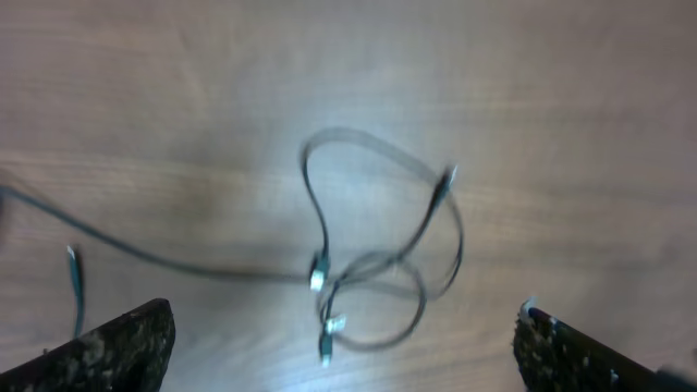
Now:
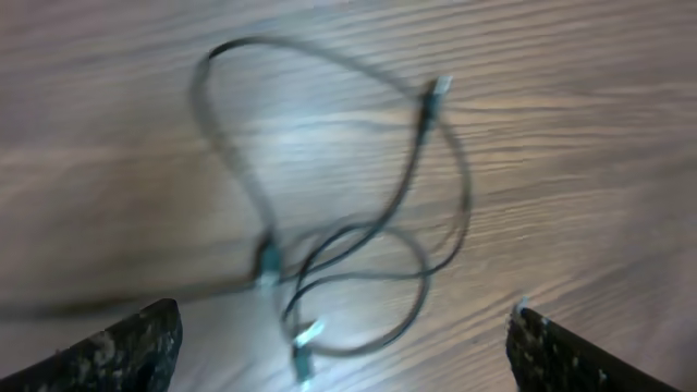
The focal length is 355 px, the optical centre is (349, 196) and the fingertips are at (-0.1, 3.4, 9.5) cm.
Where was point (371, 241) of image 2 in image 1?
[391, 268]
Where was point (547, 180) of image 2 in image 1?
[521, 253]
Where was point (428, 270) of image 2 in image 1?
[425, 297]
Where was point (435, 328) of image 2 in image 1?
[423, 345]
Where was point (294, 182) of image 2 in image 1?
[346, 221]
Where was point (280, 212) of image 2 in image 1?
[332, 239]
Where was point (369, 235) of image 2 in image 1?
[389, 265]
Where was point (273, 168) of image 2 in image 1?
[333, 210]
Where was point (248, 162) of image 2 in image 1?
[318, 203]
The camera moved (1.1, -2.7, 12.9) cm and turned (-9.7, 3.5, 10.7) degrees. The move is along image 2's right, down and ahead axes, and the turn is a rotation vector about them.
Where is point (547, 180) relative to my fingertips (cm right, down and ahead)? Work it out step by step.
Match in image 1: (521, 253)
Lens distortion: small
Corrected for the turn = (521, 253) rotated by (9.7, -3.5, -10.7) degrees = (496, 162)
Shift in x = 496 − 547 = -51 px
Pixels from centre = 496 − 349 = 147 px
Depth = (focal length × move right − pixels from centre × move ahead) ÷ shift = (355 × 1.1 − 147 × 12.9) ÷ (-51) = (390.5 − 1896.3) ÷ (-51) = -1505.8 ÷ (-51) = 29.5 cm
Right of the camera = (x − centre x) × depth ÷ focal length = (547 − 349) × 29.5 ÷ 355 = 16.5 cm
Down from the camera = (y − centre y) × depth ÷ focal length = (180 − 196) × 29.5 ÷ 355 = -1.3 cm
Offset = (right, down, depth) − fingertips = (16.5, -1.3, 29.5) − (-0.1, 3.4, 9.5) = (16.6, -4.7, 20.0) cm
Between the fingers? no
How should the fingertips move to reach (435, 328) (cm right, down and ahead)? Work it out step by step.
Match in image 1: (423, 345)
Lens distortion: small
Corrected for the turn = (423, 345) rotated by (9.7, -3.5, -10.7) degrees = (417, 264)
Shift in y = 264 − 328 = -64 px
Pixels from centre = 264 − 196 = 68 px
Depth = (focal length × move down − pixels from centre × move ahead) ÷ shift = (355 × (-2.7) − 68 × 12.9) ÷ (-64) = (-958.5 − 877.2) ÷ (-64) = -1835.7 ÷ (-64) = 28.7 cm
Right of the camera = (x − centre x) × depth ÷ focal length = (435 − 349) × 28.7 ÷ 355 = 7.0 cm
Down from the camera = (y − centre y) × depth ÷ focal length = (328 − 196) × 28.7 ÷ 355 = 10.7 cm
Offset = (right, down, depth) − fingertips = (7.0, 10.7, 28.7) − (-0.1, 3.4, 9.5) = (7.1, 7.3, 19.2) cm
Between the fingers? no
